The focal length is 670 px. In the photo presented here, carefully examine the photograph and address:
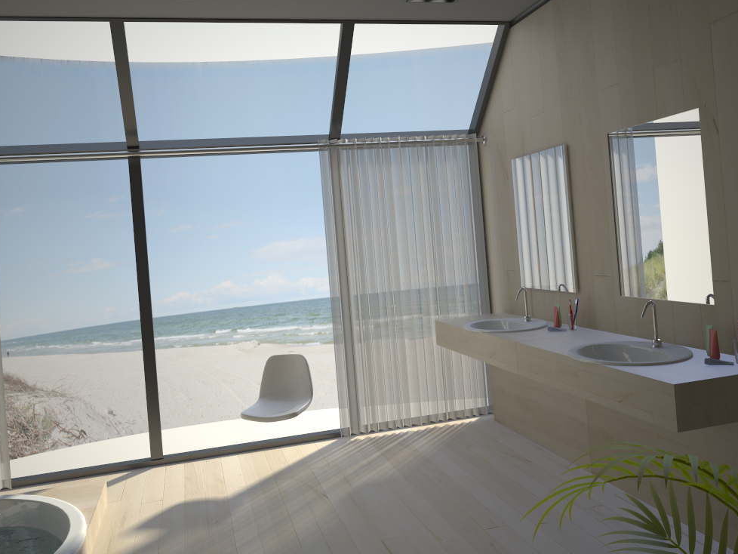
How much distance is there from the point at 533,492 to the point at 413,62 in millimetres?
12633

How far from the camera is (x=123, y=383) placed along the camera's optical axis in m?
14.1

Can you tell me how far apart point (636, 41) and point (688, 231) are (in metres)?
0.97

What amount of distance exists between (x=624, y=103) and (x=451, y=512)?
223 centimetres

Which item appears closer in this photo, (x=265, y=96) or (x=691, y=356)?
(x=691, y=356)

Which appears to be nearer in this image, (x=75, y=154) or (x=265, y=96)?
(x=75, y=154)

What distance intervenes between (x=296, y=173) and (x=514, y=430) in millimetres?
10997

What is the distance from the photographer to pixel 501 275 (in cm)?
488

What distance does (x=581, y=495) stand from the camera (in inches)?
137

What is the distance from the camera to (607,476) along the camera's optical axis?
1341 millimetres

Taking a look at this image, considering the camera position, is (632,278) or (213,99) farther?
(213,99)

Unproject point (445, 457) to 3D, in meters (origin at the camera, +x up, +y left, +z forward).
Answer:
(-1.12, -0.47, 4.22)

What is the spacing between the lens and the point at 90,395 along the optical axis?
13.8 m

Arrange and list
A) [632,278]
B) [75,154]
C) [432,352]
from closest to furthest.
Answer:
[632,278]
[75,154]
[432,352]

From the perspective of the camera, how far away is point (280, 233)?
14791 mm

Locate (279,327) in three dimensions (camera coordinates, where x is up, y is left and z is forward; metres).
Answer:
(-1.12, 1.98, 14.89)

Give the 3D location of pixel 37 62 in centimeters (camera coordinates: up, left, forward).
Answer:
(432, 668, 1316)

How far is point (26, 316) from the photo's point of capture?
13.2 metres

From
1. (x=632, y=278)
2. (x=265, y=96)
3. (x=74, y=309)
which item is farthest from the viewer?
(x=265, y=96)

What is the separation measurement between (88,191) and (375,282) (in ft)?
35.6

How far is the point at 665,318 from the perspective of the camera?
3247mm

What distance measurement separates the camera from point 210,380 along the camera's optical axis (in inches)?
577

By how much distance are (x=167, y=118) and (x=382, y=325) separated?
11053 millimetres
